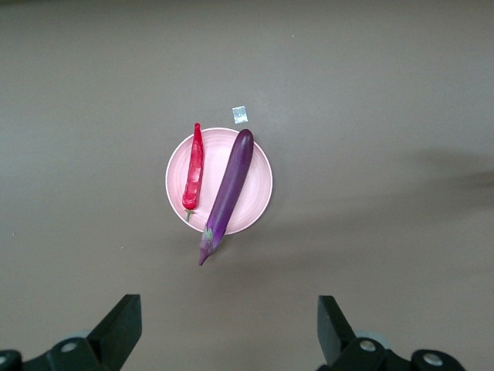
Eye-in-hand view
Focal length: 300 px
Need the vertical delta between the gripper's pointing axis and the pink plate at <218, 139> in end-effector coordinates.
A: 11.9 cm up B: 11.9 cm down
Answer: A: 11.9 cm up
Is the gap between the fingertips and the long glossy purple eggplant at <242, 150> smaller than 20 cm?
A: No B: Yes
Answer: A: No
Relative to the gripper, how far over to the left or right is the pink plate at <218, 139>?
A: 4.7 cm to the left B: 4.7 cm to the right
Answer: A: 4.7 cm to the left
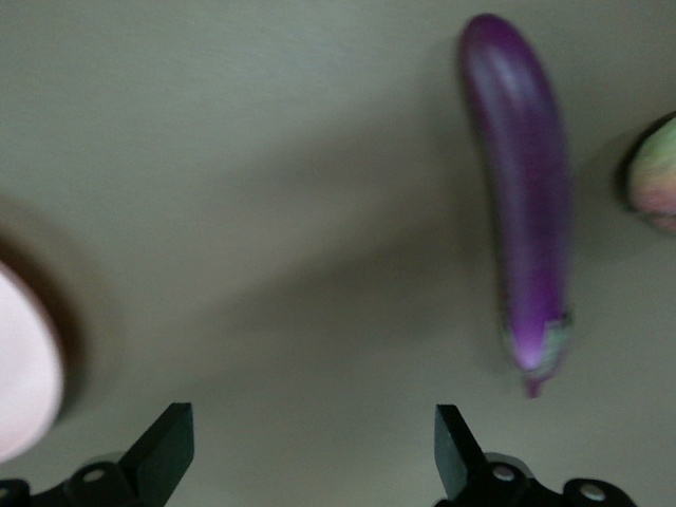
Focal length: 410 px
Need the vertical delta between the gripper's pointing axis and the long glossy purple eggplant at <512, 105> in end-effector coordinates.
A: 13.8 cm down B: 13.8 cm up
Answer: B: 13.8 cm up
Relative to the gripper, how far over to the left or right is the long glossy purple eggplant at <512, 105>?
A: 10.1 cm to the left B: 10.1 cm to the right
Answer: B: 10.1 cm to the right
